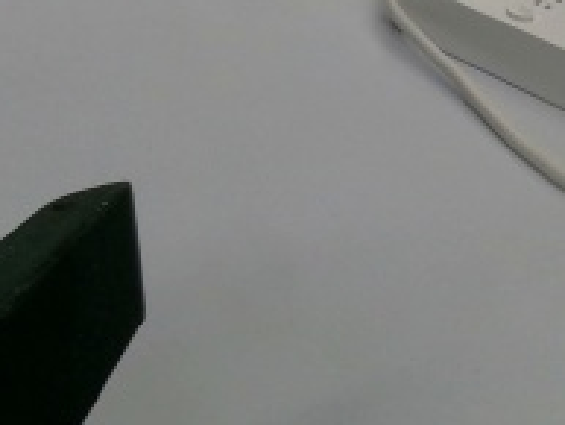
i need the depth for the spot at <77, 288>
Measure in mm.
approx. 83 mm

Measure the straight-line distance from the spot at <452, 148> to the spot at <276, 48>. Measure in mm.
approx. 111 mm

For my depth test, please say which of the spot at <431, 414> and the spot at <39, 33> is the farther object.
the spot at <39, 33>

